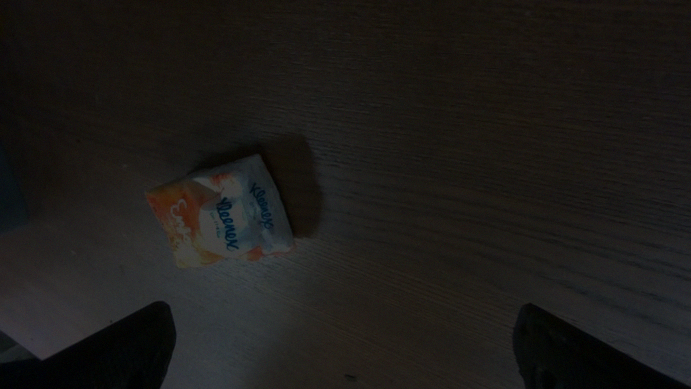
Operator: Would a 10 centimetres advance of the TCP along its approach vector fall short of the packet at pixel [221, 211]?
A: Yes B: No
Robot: B
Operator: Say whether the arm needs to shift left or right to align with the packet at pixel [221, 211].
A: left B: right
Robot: A
